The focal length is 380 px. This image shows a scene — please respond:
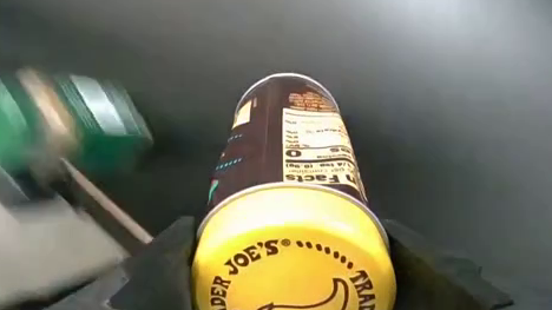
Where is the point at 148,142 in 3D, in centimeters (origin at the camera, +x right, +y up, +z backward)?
(-10.2, 1.0, -29.7)

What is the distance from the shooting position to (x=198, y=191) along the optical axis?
0.29 metres

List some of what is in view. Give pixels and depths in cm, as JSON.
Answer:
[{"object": "yellow-lidded jar", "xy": [291, 239], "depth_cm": 8.1}]

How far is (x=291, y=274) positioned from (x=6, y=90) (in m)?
0.21

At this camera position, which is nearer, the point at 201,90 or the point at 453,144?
the point at 453,144

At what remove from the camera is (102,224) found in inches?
12.70

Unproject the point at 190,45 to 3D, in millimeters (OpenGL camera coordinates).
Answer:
(-64, 81, -282)

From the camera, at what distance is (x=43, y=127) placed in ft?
0.70

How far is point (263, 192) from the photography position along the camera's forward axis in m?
0.09

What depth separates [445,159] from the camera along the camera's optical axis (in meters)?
0.23

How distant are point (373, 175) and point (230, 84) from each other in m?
0.12

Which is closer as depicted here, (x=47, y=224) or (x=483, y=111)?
(x=483, y=111)

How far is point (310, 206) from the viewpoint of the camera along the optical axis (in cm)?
8.4

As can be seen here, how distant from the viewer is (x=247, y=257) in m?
0.08

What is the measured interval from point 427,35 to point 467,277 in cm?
18.8

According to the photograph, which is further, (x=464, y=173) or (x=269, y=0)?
(x=269, y=0)

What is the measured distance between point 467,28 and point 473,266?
0.18 meters

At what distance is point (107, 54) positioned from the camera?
30.8cm
